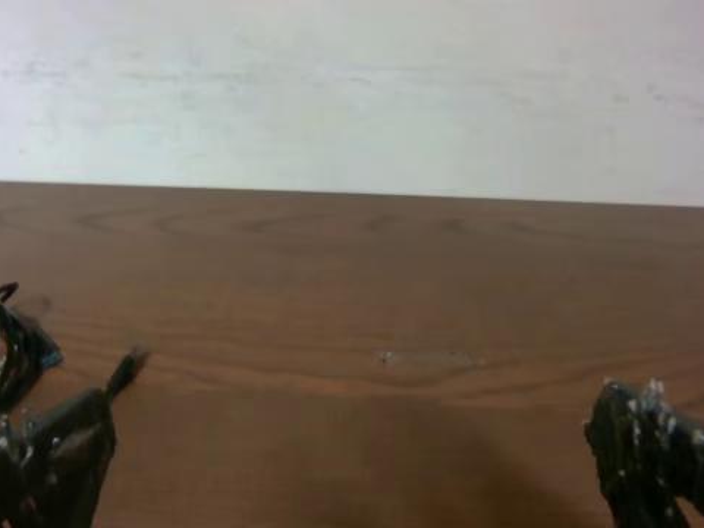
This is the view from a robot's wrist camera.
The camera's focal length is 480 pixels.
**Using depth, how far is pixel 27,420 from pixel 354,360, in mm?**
202mm

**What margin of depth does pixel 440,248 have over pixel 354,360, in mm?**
123mm

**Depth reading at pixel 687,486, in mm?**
71mm

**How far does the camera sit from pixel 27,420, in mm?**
272mm

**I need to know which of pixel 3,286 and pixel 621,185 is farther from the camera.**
pixel 621,185

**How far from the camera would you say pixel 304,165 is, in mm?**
614mm

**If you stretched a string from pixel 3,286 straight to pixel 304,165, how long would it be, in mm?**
353mm

